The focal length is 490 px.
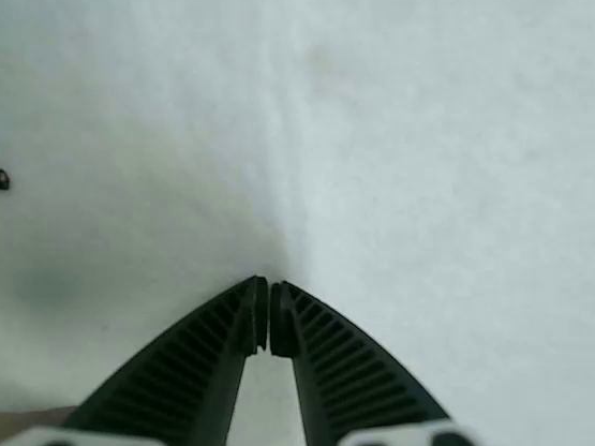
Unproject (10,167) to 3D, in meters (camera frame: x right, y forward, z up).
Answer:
(-0.068, 0.113, 0.013)

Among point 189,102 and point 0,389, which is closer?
point 189,102

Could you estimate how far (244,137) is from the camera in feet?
0.38

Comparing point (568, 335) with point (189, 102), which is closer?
point (189, 102)

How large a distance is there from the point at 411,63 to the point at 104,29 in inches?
2.71

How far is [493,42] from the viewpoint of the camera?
111 mm

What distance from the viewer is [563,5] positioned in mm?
108

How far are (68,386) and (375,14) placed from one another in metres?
0.13

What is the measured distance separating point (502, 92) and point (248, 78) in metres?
0.06

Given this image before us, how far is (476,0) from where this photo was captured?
0.11 metres

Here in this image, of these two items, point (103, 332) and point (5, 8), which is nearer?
point (5, 8)

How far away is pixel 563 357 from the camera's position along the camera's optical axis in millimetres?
142

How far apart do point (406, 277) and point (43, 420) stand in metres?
0.11

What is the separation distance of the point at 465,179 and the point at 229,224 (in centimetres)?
6.0

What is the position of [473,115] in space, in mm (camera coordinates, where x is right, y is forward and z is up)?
(41, 117, 25)

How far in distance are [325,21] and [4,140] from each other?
78 millimetres

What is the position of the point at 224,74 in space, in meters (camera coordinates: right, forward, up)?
(-0.017, 0.111, 0.034)

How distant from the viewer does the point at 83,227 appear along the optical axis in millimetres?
123

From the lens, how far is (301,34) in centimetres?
10.9

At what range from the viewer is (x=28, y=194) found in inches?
4.58

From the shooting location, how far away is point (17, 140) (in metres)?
0.11
